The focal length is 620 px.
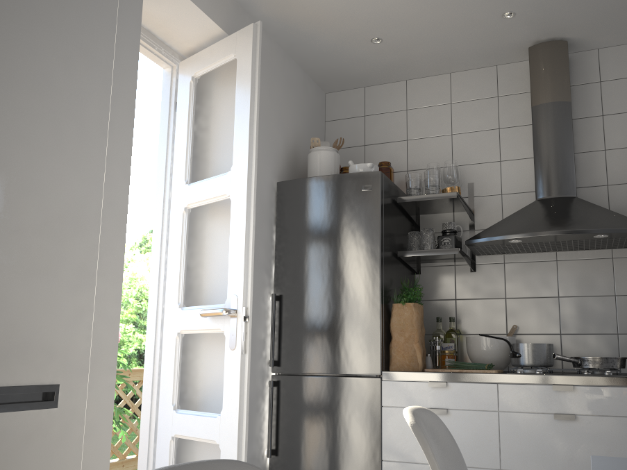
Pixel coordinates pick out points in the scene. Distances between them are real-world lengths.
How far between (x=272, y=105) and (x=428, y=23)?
0.90m

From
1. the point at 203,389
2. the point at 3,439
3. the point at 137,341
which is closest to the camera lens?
the point at 3,439

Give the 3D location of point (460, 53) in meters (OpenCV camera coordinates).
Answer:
(0.82, -1.01, 3.43)

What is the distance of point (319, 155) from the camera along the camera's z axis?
10.8 feet

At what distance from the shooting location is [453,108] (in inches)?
142

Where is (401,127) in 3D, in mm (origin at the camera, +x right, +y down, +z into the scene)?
(533, -650, 3722)

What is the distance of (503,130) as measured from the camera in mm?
3467

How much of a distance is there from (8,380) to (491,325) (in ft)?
8.76

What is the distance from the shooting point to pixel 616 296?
10.1 ft

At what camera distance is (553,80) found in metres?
3.18

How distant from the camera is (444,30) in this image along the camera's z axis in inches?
126

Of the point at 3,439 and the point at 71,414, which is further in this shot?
the point at 71,414

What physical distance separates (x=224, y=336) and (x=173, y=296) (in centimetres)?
29

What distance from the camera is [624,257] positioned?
122 inches

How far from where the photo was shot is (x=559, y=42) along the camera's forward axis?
3.22 metres

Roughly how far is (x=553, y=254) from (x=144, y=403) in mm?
2181

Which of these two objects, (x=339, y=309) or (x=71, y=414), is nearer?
(x=71, y=414)

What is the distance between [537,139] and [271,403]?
1900 millimetres

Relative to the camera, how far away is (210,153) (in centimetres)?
297

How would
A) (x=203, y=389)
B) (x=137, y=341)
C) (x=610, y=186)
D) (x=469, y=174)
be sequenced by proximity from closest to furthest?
(x=203, y=389), (x=610, y=186), (x=469, y=174), (x=137, y=341)

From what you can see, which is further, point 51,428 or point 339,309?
point 339,309

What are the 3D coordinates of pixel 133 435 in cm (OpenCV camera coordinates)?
(-265, 296, 907)

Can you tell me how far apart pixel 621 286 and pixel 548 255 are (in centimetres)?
38
